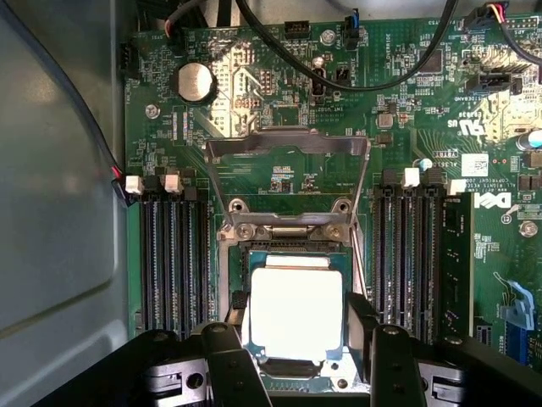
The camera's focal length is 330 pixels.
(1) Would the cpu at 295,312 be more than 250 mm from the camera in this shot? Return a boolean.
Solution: false
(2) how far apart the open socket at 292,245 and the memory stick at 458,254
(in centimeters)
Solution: 7.8 cm
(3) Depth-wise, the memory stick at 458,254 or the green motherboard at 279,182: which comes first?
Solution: the memory stick
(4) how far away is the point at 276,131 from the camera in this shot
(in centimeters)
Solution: 11.6 cm
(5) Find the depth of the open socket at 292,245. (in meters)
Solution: 0.174 m
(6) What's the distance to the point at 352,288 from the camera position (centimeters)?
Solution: 17.5 cm
